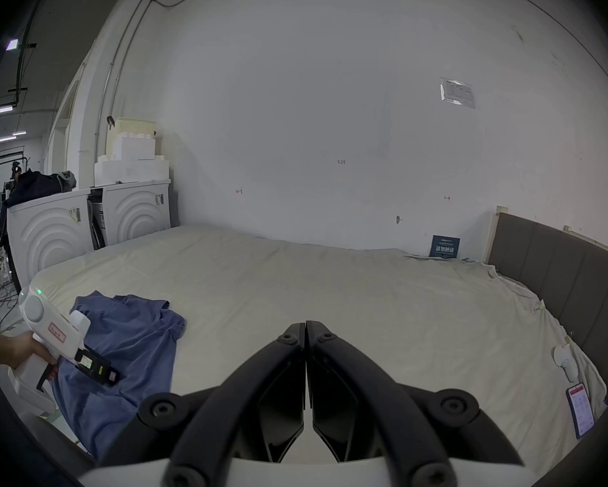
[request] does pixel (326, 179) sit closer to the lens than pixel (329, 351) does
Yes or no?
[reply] No
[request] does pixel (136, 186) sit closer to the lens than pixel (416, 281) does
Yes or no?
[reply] No
